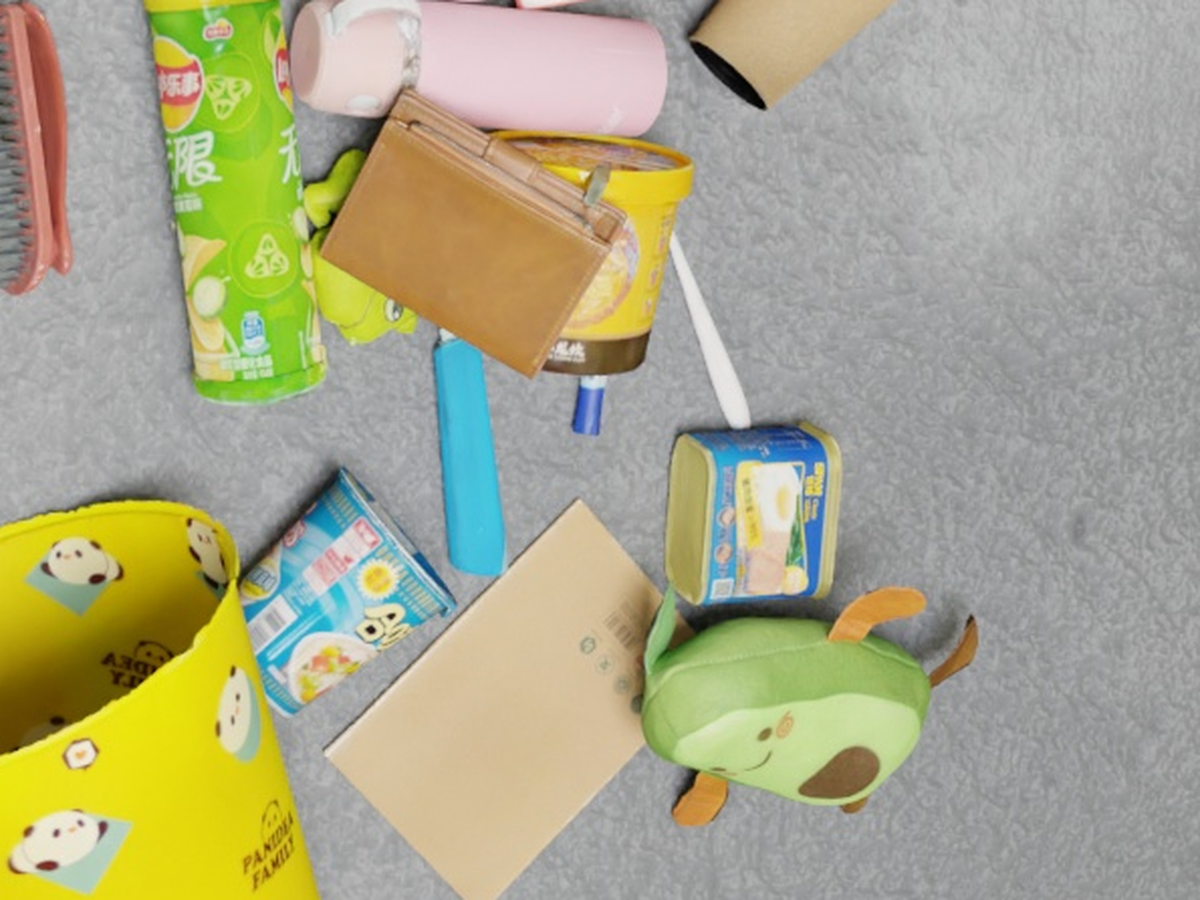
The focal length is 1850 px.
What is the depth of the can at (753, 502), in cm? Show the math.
Edge pixels: (753, 425), (753, 601)
Physical span ≈ 10.3 cm
Span in pixels = 601 - 425 = 176 px
Depth = focal length · physical span / span in pixels = 1850 · 10.3 / 176 = 108.3 cm
